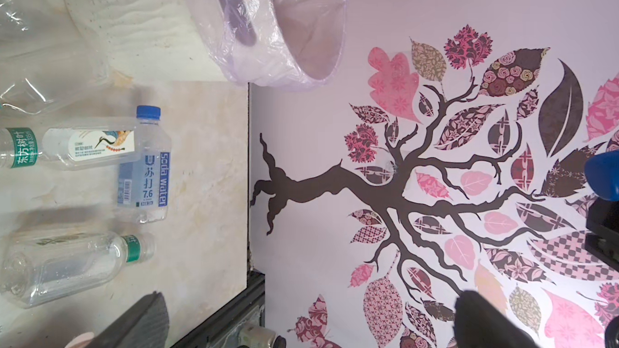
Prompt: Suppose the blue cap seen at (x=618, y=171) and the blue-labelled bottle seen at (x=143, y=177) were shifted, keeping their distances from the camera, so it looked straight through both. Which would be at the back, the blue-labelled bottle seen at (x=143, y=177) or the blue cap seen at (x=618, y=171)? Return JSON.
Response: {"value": "the blue-labelled bottle"}

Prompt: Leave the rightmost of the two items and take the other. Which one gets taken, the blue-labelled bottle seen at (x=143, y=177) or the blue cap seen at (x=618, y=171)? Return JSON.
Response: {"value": "the blue-labelled bottle"}

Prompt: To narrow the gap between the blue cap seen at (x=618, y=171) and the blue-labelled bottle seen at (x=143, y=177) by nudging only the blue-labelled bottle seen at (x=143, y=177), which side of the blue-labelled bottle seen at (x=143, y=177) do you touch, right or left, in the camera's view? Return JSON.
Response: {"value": "left"}

